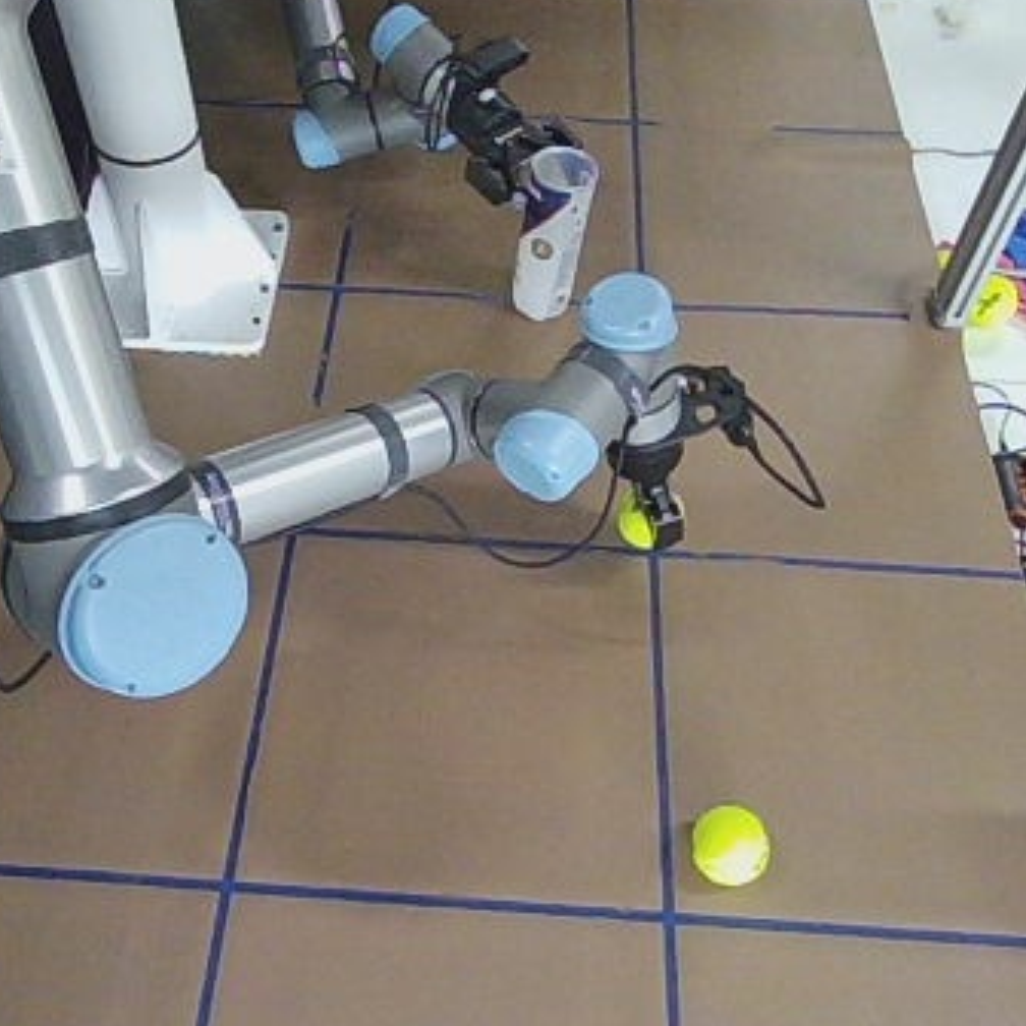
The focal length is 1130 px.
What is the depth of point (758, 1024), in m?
0.957
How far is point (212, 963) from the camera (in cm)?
98.5
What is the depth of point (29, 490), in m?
0.665
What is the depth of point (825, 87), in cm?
177.1
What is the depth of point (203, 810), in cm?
106.7
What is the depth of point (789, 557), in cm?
123.9
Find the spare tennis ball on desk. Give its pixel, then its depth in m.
(1000, 300), 1.550 m
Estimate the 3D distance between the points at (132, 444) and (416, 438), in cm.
33.4
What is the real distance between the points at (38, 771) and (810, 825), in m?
0.739
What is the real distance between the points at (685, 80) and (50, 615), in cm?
148.3
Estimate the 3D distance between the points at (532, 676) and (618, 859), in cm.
20.6
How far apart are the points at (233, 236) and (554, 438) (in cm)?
69.7
